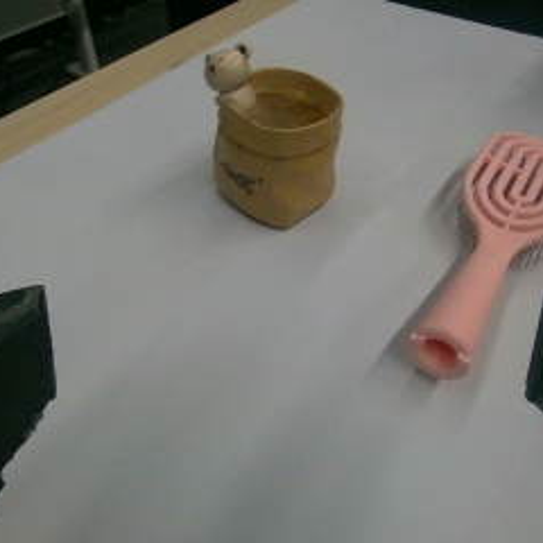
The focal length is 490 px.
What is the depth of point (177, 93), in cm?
46.0
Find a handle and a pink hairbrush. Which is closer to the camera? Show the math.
Handle: pixel (444, 338), depth ~ 23.2 cm
Pink hairbrush: pixel (530, 179), depth ~ 32.0 cm
Comparison: 23.2 < 32.0
Closer to the camera: handle
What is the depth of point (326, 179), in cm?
32.3
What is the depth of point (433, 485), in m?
0.22
